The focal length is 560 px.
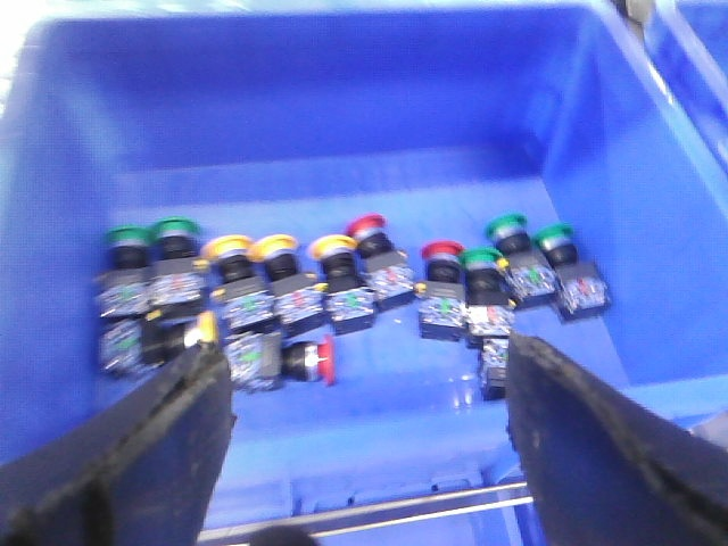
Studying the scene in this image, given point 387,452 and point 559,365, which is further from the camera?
point 387,452

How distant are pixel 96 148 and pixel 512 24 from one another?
0.341 m

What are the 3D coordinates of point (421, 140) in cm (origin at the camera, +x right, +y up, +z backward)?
(5.4, 10.4, -53.3)

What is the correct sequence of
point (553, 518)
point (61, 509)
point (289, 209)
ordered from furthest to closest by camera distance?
point (289, 209) > point (553, 518) > point (61, 509)

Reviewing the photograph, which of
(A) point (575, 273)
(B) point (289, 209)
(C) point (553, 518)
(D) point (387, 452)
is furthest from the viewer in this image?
(B) point (289, 209)

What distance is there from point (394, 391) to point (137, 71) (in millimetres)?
304

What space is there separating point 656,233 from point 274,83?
0.305 metres

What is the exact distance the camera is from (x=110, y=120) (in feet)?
1.470

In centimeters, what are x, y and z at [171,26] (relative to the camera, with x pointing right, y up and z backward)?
(-13.4, 15.5, -39.3)

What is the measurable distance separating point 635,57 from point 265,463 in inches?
14.54

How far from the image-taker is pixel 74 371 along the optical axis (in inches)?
14.14

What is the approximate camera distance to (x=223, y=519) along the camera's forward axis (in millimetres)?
355

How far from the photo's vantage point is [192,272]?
422 mm

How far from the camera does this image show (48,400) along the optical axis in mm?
319

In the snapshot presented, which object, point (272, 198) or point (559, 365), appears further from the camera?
point (272, 198)

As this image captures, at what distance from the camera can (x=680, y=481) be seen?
62mm

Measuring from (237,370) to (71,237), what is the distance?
0.467 ft

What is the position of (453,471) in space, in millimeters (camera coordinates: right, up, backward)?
(58, -145, -369)

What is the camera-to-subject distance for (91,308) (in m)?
0.400

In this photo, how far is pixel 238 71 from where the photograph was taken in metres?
0.431

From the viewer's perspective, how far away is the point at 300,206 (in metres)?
0.502

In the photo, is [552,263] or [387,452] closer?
[387,452]

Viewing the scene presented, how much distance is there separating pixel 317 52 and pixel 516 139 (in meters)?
0.226
